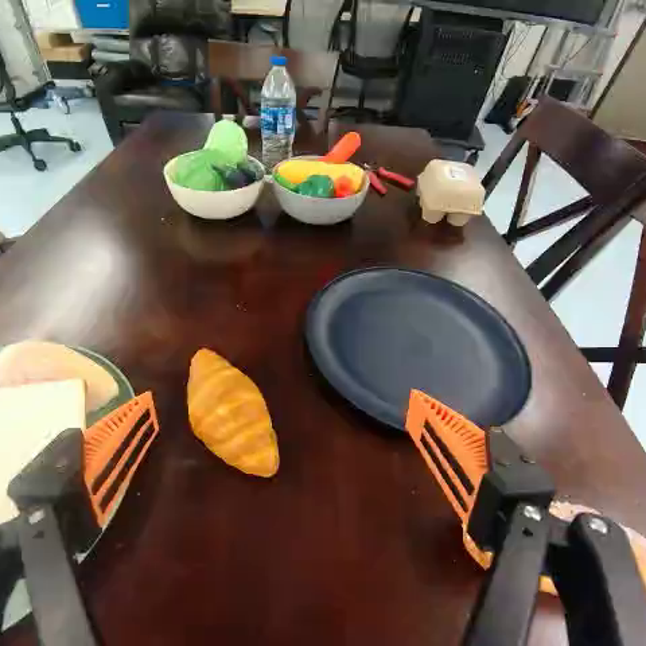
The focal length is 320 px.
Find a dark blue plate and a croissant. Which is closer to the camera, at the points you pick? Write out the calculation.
Dark blue plate: pixel (390, 333), depth ~ 39.9 cm
Croissant: pixel (229, 413), depth ~ 27.3 cm
Depths: 27.3 < 39.9
Closer: croissant
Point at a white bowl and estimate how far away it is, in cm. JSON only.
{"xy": [210, 205], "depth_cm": 50.6}
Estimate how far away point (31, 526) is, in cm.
10.0
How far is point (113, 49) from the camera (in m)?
2.632
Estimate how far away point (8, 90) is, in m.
1.891
